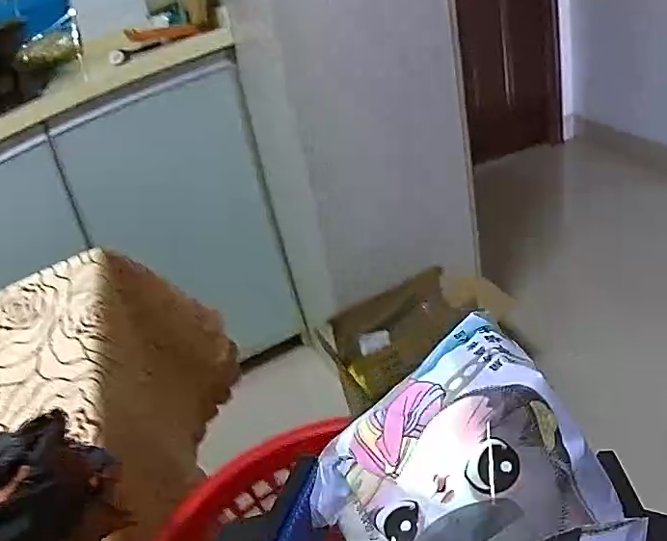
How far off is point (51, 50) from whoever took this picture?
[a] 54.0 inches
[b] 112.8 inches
a
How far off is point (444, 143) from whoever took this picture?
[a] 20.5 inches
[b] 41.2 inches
b
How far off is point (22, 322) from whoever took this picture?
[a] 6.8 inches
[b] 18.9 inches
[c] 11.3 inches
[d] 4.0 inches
b
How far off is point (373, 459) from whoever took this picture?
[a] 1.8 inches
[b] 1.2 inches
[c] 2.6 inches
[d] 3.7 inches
d
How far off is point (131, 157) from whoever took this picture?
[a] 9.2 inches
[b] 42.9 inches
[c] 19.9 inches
b
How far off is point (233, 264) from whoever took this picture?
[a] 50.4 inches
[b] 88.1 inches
a
